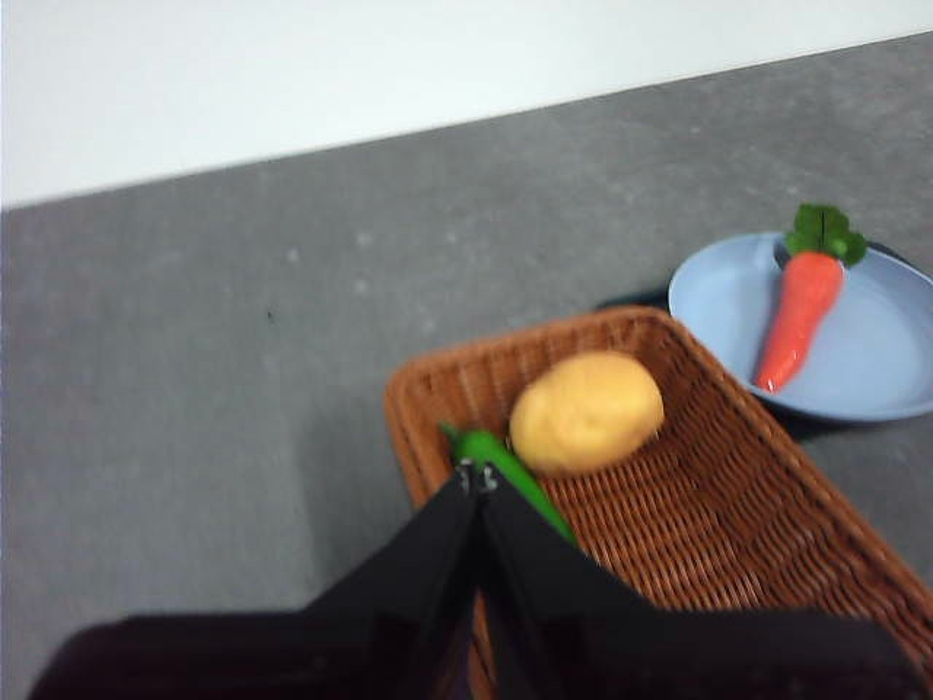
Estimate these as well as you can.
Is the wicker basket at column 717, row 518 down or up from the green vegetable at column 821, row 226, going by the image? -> down
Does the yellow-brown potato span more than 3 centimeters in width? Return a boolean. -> true
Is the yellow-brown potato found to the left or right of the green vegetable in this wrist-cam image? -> left
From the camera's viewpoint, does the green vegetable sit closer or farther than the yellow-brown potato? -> farther
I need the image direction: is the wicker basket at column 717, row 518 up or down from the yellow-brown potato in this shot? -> down
